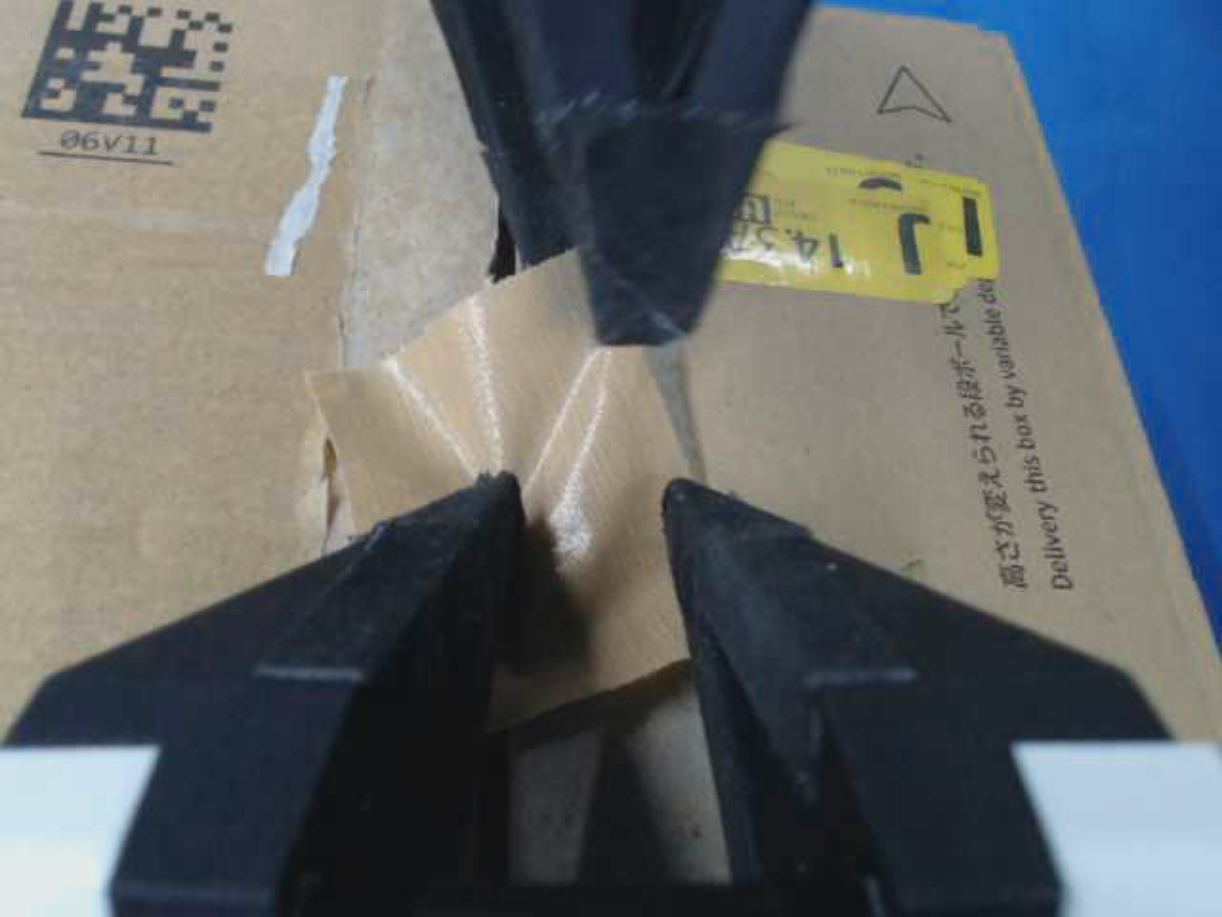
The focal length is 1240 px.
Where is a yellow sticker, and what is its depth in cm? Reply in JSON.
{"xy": [825, 220], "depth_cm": 21.3}
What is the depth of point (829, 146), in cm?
22.4
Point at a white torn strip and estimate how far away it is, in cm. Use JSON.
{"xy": [298, 218], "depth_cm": 19.9}
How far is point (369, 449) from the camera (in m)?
0.180
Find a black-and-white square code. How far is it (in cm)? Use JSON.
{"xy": [134, 65], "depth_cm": 21.3}
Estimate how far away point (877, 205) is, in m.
0.217
